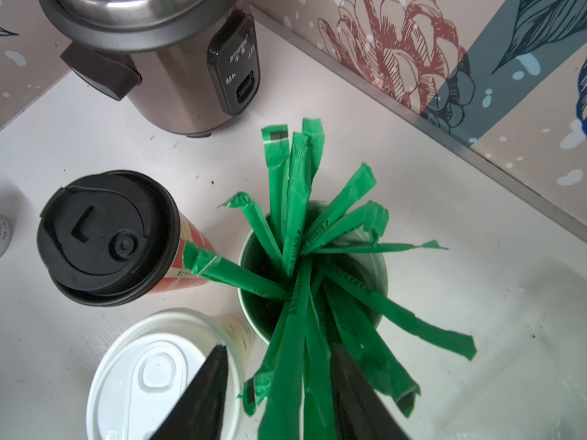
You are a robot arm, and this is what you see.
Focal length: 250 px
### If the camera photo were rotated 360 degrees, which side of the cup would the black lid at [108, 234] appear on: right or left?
left

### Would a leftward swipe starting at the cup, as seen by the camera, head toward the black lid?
yes

